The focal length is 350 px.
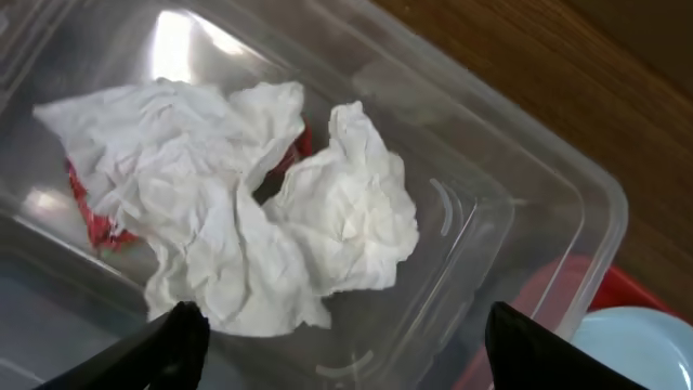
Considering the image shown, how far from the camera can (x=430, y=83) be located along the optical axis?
139 millimetres

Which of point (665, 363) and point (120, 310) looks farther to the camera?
point (665, 363)

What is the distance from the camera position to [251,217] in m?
0.19

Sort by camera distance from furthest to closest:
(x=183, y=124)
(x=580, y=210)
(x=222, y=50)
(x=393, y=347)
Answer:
(x=393, y=347)
(x=222, y=50)
(x=183, y=124)
(x=580, y=210)

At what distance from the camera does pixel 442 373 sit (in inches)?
9.18

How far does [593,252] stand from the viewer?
0.14 metres

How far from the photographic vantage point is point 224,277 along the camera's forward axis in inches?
8.07

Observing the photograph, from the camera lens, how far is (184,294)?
202 mm

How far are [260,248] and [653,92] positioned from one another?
29.6cm

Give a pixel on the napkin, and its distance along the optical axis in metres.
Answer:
(239, 217), 0.194 metres

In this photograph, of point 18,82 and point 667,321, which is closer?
point 18,82

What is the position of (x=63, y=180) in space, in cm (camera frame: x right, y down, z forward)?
(-16.0, -0.9, 19.5)

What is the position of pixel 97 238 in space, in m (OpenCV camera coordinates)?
(-0.138, 0.024, 0.193)

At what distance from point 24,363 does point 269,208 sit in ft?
0.57

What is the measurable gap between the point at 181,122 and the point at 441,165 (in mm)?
155

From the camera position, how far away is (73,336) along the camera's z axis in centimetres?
20.8

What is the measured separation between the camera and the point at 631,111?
0.25 m

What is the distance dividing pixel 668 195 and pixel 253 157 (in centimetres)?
29.7
